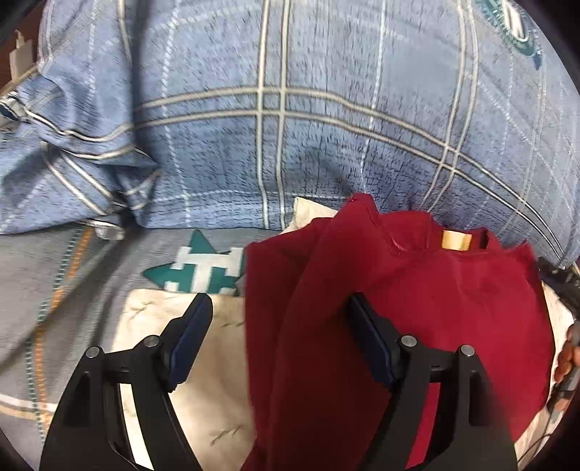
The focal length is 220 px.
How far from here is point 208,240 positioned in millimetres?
190

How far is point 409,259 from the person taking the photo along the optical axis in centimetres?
13.4

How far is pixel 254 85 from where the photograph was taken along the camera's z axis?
120 millimetres

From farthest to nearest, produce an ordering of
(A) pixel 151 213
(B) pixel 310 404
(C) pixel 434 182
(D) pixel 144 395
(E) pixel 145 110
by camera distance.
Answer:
1. (A) pixel 151 213
2. (C) pixel 434 182
3. (E) pixel 145 110
4. (B) pixel 310 404
5. (D) pixel 144 395

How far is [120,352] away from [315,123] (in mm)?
162

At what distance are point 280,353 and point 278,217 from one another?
0.396 ft

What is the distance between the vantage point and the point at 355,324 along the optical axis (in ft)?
0.310

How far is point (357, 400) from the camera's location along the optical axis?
80 millimetres

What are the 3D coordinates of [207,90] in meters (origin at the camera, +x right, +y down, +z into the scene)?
(-0.049, -0.100, 0.123)

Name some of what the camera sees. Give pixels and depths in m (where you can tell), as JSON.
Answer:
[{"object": "blue checked pillow", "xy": [290, 127], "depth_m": 0.133}, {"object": "printed bedsheet", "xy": [73, 290]}, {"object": "red garment", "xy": [417, 308], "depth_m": 0.108}, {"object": "tan neck label", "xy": [456, 240], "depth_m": 0.171}, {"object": "cream cloth", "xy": [203, 380], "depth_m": 0.106}]

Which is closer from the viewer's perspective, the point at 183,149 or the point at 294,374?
the point at 294,374

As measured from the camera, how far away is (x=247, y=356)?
102mm

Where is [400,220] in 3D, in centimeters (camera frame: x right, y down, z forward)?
(10.2, -1.4, 16.8)

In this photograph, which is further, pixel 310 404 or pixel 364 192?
pixel 364 192

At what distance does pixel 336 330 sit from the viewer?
0.100 meters

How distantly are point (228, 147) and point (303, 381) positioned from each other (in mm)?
153

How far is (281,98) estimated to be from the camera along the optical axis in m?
0.123

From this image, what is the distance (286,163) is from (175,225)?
0.116 m
